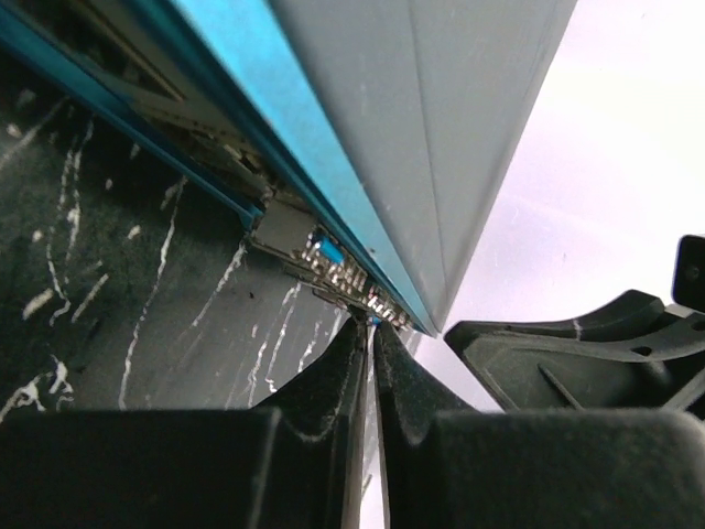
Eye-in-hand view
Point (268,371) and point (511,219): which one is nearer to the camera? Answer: Point (268,371).
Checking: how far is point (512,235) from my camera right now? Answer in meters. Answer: Roughly 0.709 m.
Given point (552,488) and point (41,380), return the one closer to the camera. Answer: Point (552,488).
